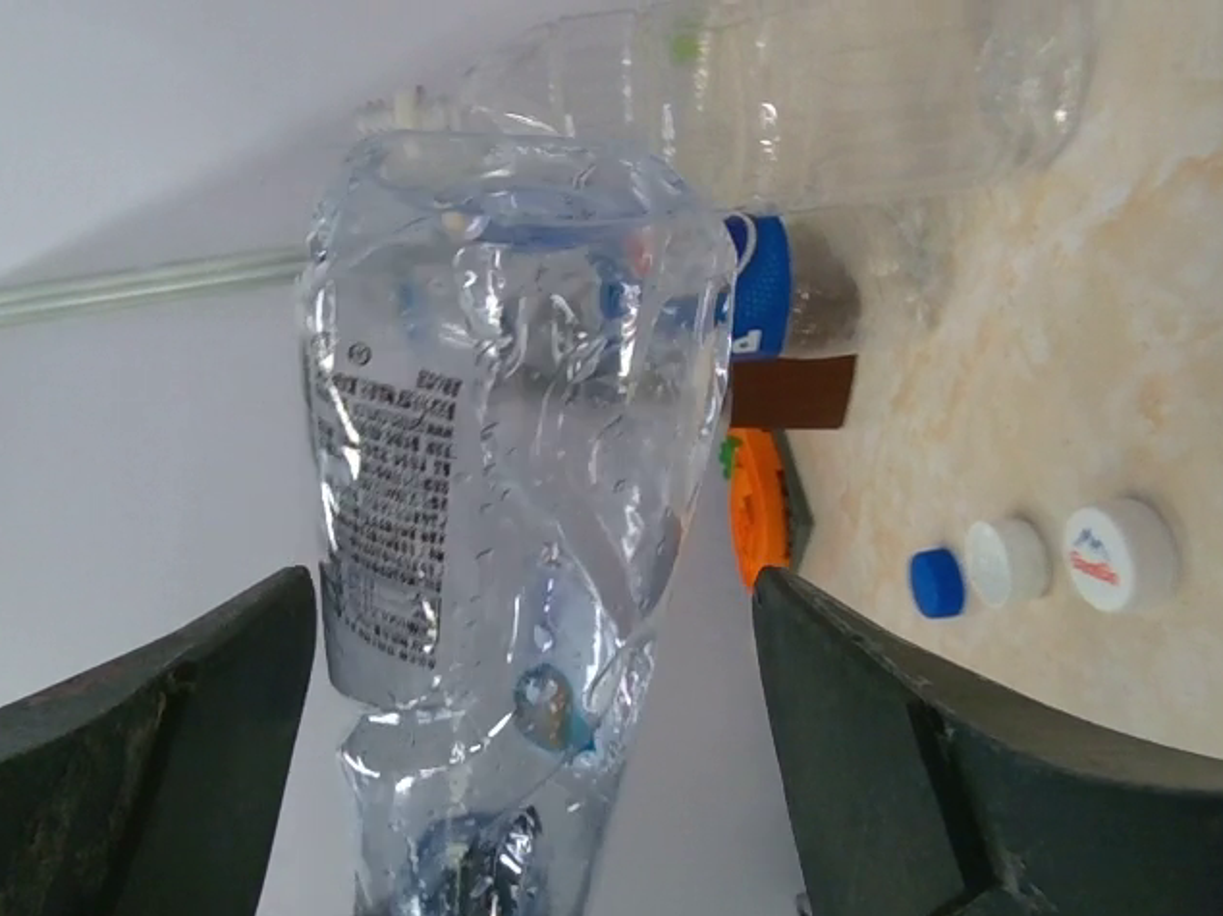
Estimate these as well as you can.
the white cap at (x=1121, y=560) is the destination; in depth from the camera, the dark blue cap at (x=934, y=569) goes closer
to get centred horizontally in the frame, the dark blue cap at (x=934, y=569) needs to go left.
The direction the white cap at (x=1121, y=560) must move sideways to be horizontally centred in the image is left.
